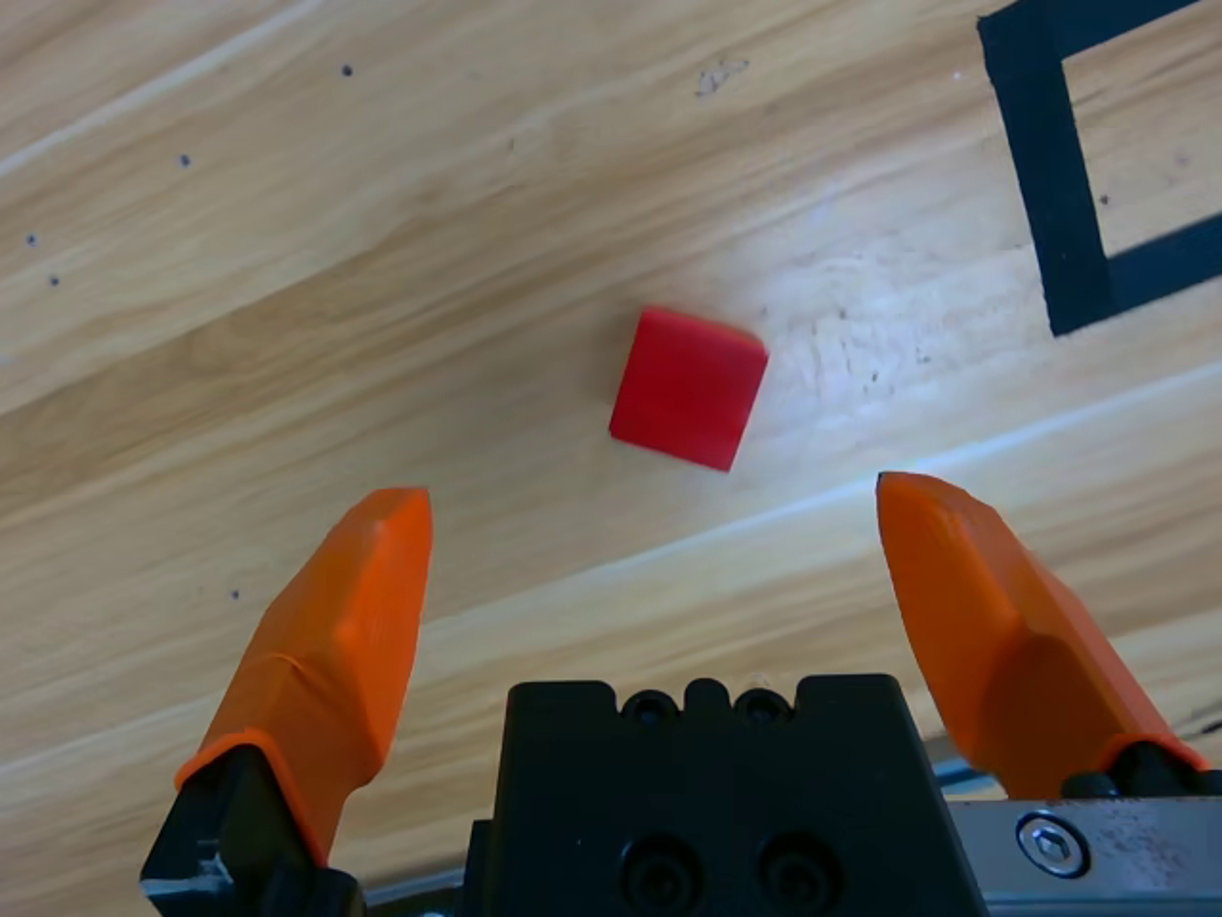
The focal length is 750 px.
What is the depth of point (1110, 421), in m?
0.257
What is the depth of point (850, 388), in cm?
26.2
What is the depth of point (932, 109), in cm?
23.4
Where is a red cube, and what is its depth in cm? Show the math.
Position in the image: (688, 388)
Endpoints: (626, 368), (754, 407)
Apparent size = √((754 − 626)² + (407 − 368)²) = 134 px
Actual size ≈ 4.0 cm
Distance from the camera = focal length × actual size ÷ apparent size = 750 × 4.0 ÷ 134 = 22.4 cm
